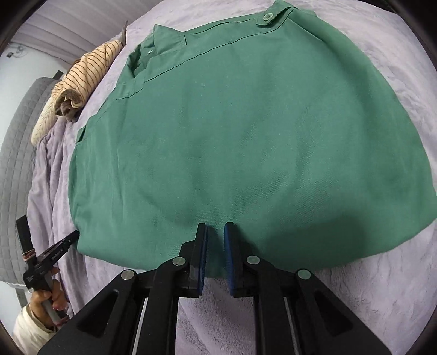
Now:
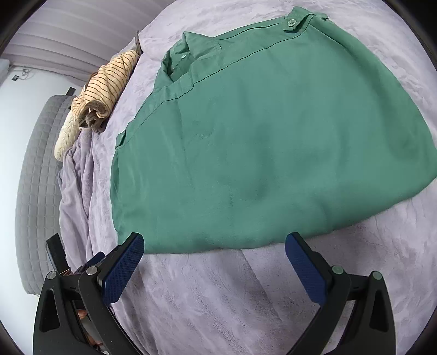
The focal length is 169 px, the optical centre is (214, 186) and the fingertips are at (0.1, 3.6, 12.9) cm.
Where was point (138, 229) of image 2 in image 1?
[83, 231]
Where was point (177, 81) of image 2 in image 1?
[135, 78]
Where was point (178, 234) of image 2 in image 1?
[108, 245]
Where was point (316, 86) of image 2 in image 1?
[276, 89]
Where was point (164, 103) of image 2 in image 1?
[116, 102]
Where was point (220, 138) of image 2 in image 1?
[151, 148]
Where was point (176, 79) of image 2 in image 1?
[135, 75]
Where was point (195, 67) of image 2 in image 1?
[151, 63]
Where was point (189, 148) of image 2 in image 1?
[120, 156]
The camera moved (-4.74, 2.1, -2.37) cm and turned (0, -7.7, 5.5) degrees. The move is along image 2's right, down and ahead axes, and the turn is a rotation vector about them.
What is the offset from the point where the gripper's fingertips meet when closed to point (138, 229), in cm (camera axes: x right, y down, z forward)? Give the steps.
In image 1: (83, 231)
Lens distortion: too large to triangulate
Estimated depth ≈ 26.3 cm
Right of the camera ≈ -13.1 cm
Down from the camera ≈ 7.4 cm
From the fingertips = (right, down, depth) − fingertips = (-13.1, 7.4, 26.3) − (0.1, 3.6, 12.9) = (-13.2, 3.8, 13.4) cm
Between the fingers? no
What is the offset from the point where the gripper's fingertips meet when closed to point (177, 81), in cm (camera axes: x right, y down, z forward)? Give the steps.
In image 1: (135, 78)
Lens distortion: too large to triangulate
Estimated depth ≈ 24.9 cm
Right of the camera ≈ -6.4 cm
Down from the camera ≈ -18.5 cm
From the fingertips = (right, down, depth) − fingertips = (-6.4, -18.5, 24.9) − (0.1, 3.6, 12.9) = (-6.5, -22.1, 12.0) cm
Between the fingers? no
